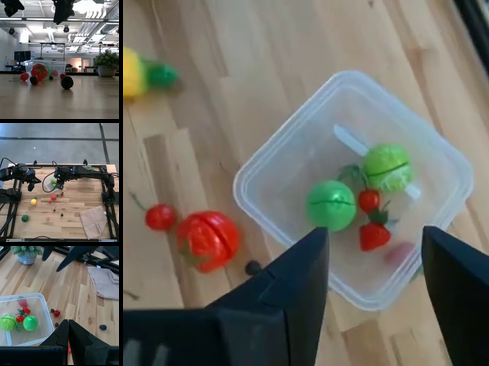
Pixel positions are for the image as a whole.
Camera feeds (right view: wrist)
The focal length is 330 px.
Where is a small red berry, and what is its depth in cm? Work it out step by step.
Location: (373, 236)
Opposite edges: (360, 240), (388, 229)
Apparent size = sqrt((388 - 360)^2 + (240 - 229)^2) = 30 px
Real size ≈ 3.0 cm
Distance from the camera = focal length * real size / apparent size = 330 * 3.0 / 30 = 33.0 cm
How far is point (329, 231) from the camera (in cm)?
34.1
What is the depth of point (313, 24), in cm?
39.9
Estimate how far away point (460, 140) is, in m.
0.396
